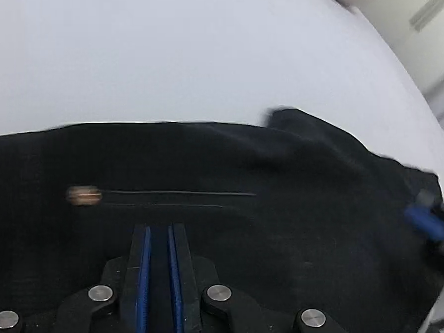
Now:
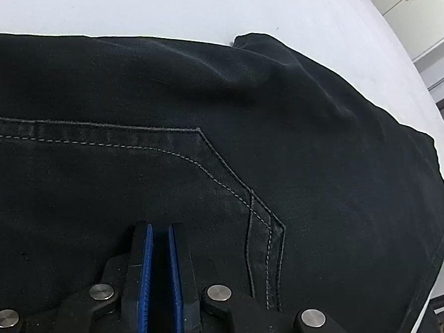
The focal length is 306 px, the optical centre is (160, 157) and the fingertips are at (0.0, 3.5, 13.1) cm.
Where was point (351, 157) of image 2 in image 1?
[358, 204]
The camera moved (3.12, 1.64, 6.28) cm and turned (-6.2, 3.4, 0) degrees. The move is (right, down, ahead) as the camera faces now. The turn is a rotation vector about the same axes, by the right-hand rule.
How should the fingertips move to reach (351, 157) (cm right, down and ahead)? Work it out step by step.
Same point in image 1: (358, 204)
Lens distortion: too large to triangulate
Depth by eye ≈ 19.8 cm
Right of the camera ≈ 14.4 cm
Down from the camera ≈ 0.0 cm
From the fingertips = (right, down, depth) − fingertips = (14.4, 0.0, 19.8) − (0.0, 3.5, 13.1) = (14.4, -3.5, 6.7) cm
Is that point where the fingertips would close? no
